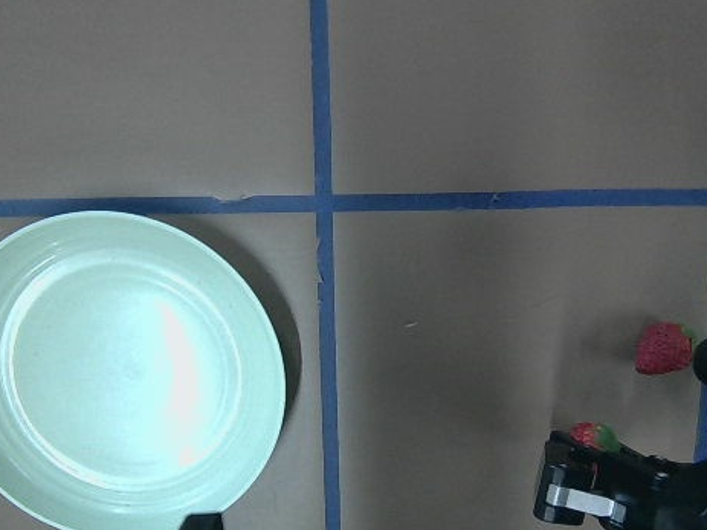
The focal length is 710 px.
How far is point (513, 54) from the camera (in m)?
0.40
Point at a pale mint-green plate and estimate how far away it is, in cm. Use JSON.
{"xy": [115, 379], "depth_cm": 43.8}
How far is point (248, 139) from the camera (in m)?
0.41
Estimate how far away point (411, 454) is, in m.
0.46
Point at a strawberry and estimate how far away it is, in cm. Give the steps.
Location: (665, 352)
Edges: (665, 323), (665, 373)
Size in the image = 373 - 323 = 50 px
Real size ≈ 3.0 cm
Depth = focal length × real size / size in the image = 710 × 3.0 / 50 = 42.6 cm
